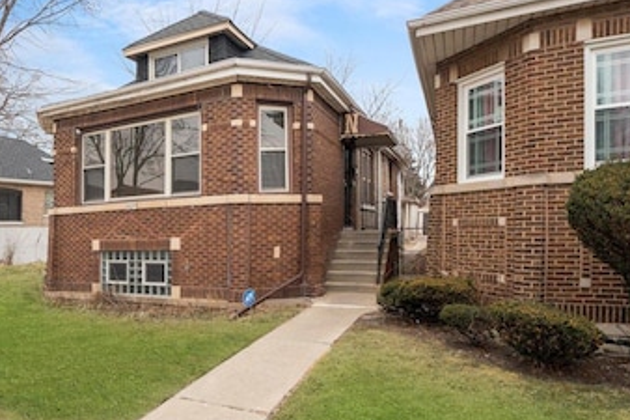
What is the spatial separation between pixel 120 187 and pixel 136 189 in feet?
1.64

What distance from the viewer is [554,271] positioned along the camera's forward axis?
767 cm

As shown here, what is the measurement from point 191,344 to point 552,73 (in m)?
5.77

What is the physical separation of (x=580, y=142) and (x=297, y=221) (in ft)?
15.1

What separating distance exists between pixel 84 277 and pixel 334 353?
7.16 meters

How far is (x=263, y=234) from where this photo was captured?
9870 mm

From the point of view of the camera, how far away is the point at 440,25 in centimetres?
805

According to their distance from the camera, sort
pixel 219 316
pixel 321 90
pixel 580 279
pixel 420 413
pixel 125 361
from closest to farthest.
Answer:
pixel 420 413
pixel 125 361
pixel 580 279
pixel 219 316
pixel 321 90

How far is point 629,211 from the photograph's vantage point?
511cm

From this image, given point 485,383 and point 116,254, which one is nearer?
point 485,383

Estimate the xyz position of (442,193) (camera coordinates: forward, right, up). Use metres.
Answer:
(9.53, 1.96, 0.31)

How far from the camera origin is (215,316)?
9.17 meters

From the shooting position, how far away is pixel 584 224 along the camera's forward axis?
18.2 feet

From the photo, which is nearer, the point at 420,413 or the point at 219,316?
the point at 420,413

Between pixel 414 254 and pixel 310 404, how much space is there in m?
10.6

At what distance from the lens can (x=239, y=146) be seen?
9.69m

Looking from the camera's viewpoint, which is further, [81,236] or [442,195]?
[81,236]

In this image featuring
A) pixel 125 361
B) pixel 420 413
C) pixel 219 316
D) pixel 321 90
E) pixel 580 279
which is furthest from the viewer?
pixel 321 90

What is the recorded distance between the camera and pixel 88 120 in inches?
448

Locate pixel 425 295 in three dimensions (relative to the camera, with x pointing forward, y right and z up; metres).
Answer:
(7.68, 1.34, -1.06)

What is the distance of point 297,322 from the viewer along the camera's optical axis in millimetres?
8327

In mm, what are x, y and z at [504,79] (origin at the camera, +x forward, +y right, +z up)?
(8311, 2580, 1874)

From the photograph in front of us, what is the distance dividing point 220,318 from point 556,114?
5552mm
